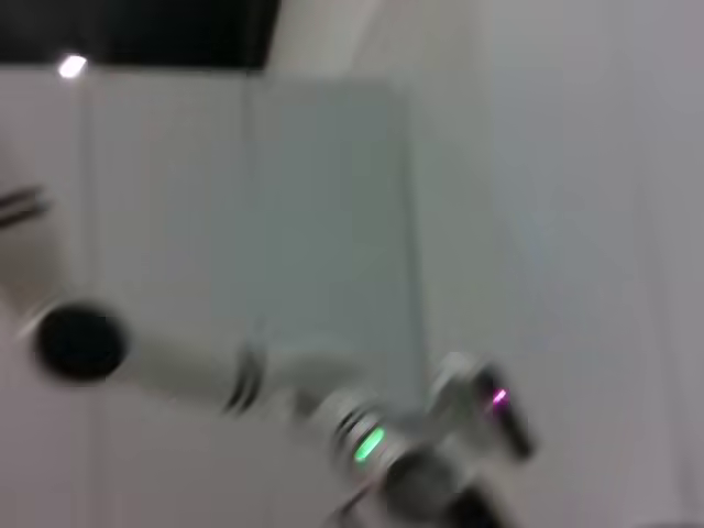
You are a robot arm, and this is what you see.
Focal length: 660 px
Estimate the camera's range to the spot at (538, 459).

1043mm

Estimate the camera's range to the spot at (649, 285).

787mm

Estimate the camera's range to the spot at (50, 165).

1480mm

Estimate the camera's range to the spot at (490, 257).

1147mm

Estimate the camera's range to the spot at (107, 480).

1361mm

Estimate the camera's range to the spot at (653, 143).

767mm

